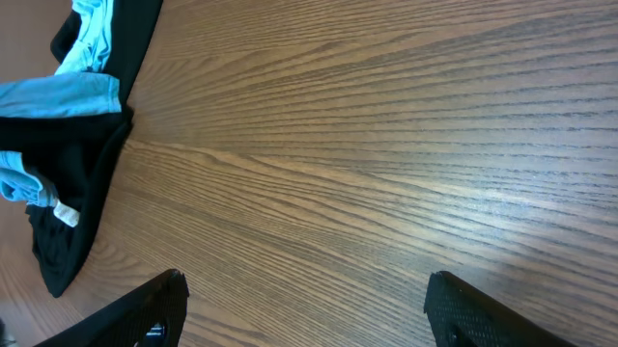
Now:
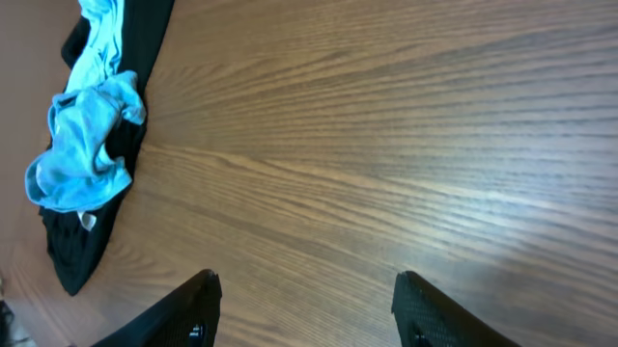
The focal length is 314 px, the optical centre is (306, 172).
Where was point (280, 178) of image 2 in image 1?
[267, 176]
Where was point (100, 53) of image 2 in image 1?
[90, 47]
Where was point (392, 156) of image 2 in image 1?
[384, 152]
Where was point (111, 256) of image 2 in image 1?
[96, 256]
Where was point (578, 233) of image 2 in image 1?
[586, 237]
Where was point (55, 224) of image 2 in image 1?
[41, 222]
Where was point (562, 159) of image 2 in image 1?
[568, 155]
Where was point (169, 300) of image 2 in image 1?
on the gripper
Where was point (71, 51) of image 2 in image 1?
[61, 45]
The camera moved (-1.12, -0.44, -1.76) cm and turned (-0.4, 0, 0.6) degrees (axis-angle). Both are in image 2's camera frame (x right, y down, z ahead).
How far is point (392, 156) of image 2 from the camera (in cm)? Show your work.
Match in image 1: (384, 152)
Lens distortion: small
With the camera's turn undone = (384, 152) rotated by (0.4, 0, -0.6) degrees = (384, 149)
Shift in x = 384 - 392 = -8 px, too small to triangulate
Estimated depth ≈ 27.1 cm
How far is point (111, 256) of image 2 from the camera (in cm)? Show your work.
Match in image 1: (96, 256)
Lens distortion: small
With the camera's turn undone = (96, 256) rotated by (0.4, 0, -0.6) degrees = (97, 256)
Shift in x = 97 - 111 = -14 px
Pixels from centre = 97 - 306 = -209 px
Depth = (focal length × move right - pixels from centre × move ahead) / shift = (314 × (-1.12) - (-209) × (-1.76)) / (-14) = (-351.68 - 367.84) / (-14) = -719.52 / (-14) = 51.4 cm
